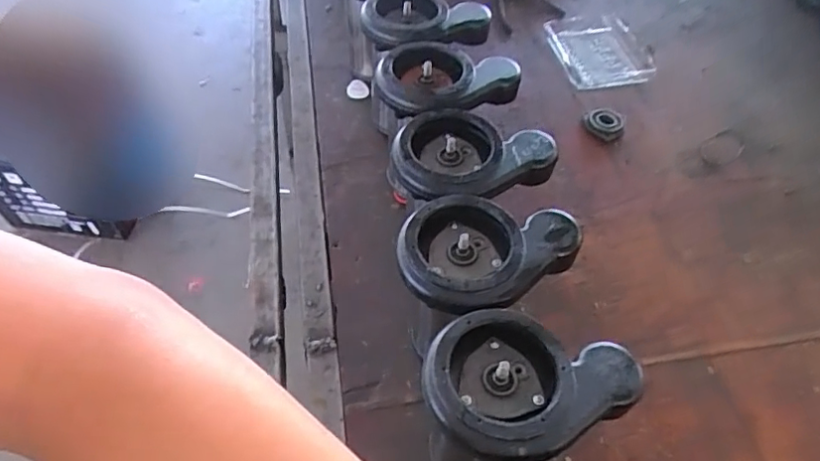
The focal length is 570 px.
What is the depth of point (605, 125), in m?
0.88
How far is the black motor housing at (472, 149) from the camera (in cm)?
60.2
